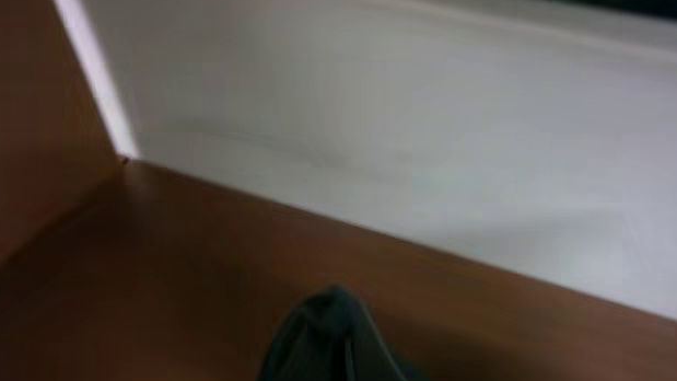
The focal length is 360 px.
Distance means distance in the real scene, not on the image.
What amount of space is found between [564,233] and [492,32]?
31.6 centimetres

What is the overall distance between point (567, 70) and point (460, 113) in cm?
11.9

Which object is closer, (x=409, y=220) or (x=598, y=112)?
(x=598, y=112)

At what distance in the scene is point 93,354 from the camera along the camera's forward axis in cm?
44.3

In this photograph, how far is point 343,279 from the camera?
55.4cm

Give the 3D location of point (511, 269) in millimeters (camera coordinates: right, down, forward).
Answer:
(292, 134, 594)

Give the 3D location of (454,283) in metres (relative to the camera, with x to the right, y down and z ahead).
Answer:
(0.186, 0.149, 0.567)

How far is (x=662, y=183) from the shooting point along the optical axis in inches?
16.54

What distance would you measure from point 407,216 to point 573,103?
28.3 cm

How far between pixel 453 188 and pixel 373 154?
0.128 m

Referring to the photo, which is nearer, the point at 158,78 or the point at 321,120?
the point at 321,120

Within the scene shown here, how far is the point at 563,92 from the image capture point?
0.392 m

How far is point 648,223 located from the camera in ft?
1.506

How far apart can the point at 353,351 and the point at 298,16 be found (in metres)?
0.440

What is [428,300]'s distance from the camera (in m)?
0.540

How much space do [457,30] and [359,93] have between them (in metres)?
0.142

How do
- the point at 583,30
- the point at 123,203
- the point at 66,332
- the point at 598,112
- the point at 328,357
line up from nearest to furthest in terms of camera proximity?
1. the point at 328,357
2. the point at 583,30
3. the point at 598,112
4. the point at 66,332
5. the point at 123,203

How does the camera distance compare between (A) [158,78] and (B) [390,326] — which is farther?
(A) [158,78]

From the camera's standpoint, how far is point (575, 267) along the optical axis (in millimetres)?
545

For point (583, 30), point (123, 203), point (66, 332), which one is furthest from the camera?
point (123, 203)

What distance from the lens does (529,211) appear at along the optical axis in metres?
0.506

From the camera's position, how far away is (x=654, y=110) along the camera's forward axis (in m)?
0.374

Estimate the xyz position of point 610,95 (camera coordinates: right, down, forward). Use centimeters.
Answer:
(29.7, -10.3, 37.9)
